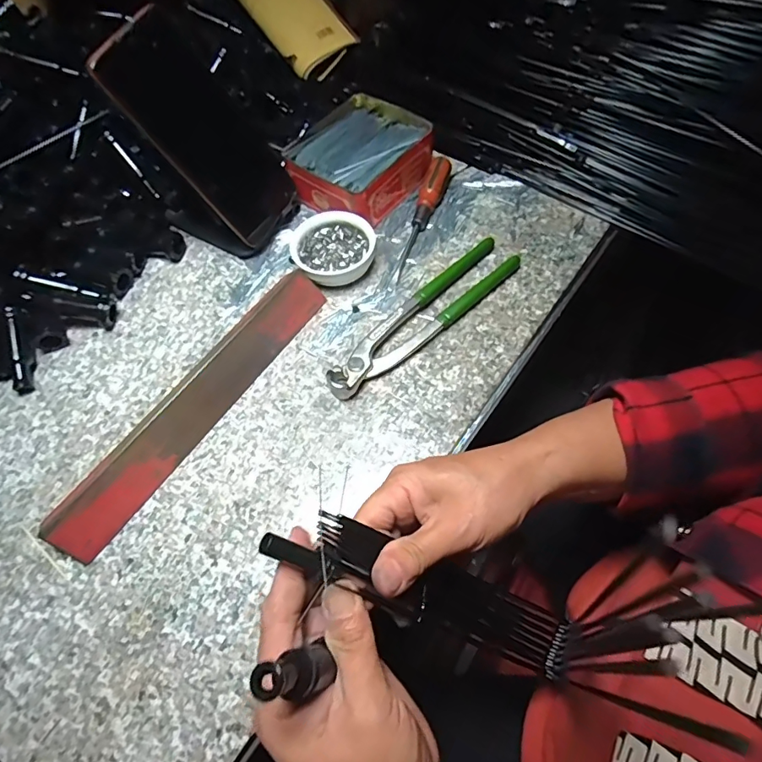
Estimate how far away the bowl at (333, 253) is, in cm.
42.7
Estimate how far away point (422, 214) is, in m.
0.434
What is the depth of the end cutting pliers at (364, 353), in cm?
39.6
